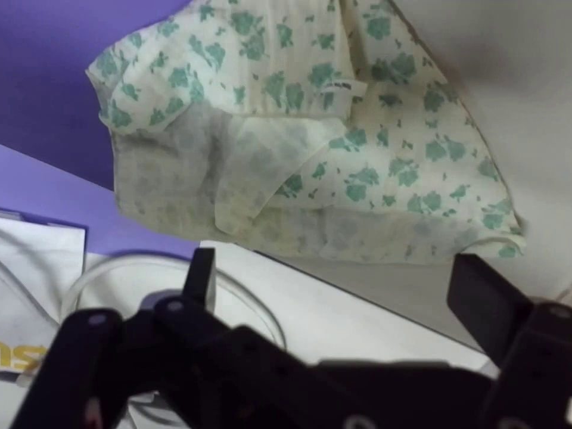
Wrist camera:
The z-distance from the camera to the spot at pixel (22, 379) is 0.347 m.
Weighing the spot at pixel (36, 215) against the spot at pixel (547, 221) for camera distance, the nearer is the spot at pixel (36, 215).
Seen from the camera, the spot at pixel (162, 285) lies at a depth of 0.349 m.
